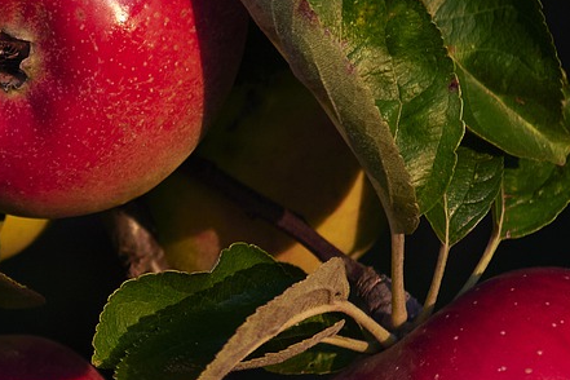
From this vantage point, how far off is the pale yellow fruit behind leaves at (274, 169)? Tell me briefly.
It's roughly 43.5 cm from the lens.
